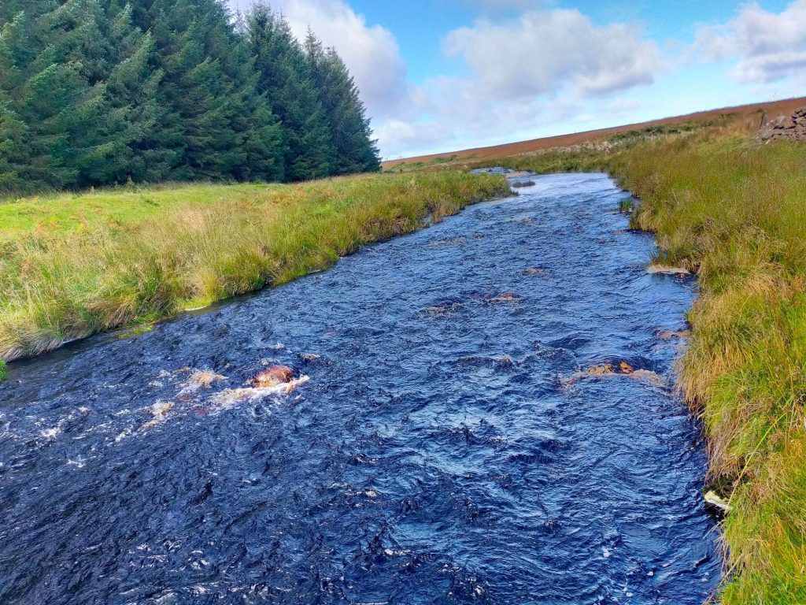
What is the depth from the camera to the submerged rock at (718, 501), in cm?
386.3
